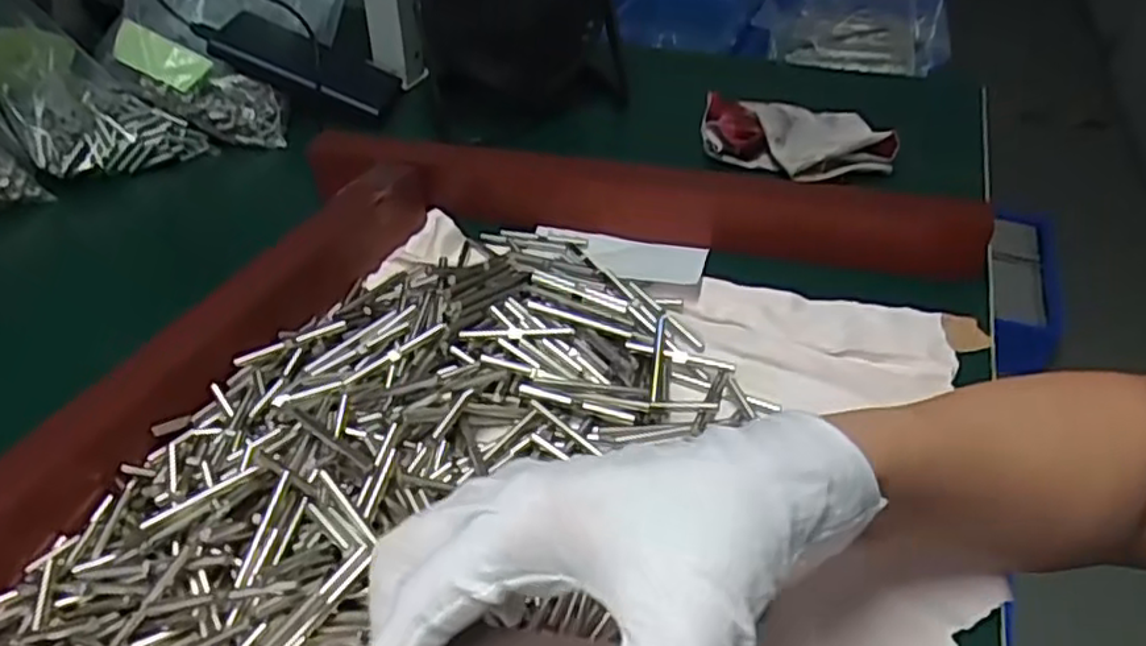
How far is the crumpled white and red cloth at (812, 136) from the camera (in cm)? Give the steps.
Endpoints: (699, 128), (896, 157)
Physical size ~ 13.6 cm
Size in the image = sqrt((896 - 699)**2 + (157 - 128)**2) = 199 px
Focal length ~ 820 px
Depth = focal length * physical size / size in the image = 820 * 13.6 / 199 = 56.0 cm
